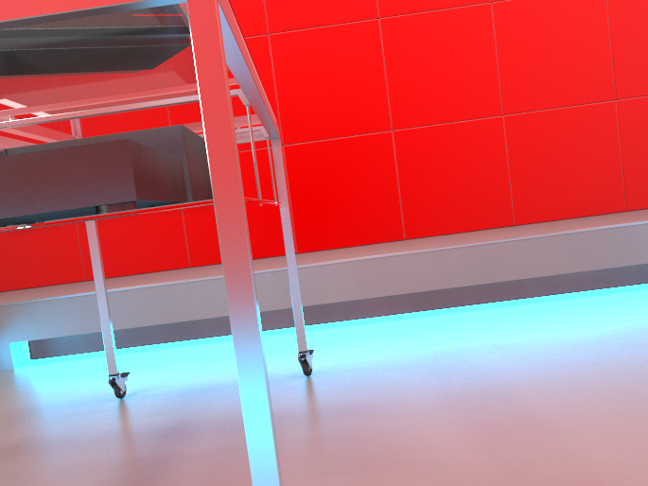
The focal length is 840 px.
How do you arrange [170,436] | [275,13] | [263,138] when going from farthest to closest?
[275,13], [263,138], [170,436]

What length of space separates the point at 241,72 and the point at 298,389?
118 centimetres

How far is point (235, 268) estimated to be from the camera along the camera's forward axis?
721 millimetres

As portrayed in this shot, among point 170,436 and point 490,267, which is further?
point 490,267

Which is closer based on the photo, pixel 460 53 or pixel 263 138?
pixel 263 138

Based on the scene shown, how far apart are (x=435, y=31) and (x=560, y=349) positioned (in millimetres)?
2007

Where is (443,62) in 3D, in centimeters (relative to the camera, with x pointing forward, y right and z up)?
(384, 53, 80)

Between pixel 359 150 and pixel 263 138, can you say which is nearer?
pixel 263 138

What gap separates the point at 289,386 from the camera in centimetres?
219

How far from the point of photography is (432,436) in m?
1.59

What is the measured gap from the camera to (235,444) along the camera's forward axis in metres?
1.68

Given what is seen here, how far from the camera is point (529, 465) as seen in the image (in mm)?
1363

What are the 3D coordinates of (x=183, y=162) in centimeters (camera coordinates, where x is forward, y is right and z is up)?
(152, -26, 15)

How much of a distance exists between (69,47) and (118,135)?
525mm

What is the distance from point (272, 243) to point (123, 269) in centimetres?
71

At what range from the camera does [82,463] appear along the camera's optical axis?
1673 mm

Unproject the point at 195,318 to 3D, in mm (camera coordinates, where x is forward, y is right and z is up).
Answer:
(3074, -476, -278)

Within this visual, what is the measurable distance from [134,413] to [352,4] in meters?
2.38

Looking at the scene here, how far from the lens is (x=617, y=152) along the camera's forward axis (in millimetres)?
3874

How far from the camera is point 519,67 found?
3850 millimetres

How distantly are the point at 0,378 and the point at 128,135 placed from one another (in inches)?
67.8

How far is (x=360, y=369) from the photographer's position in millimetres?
2302

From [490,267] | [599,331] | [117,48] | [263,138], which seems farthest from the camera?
[490,267]
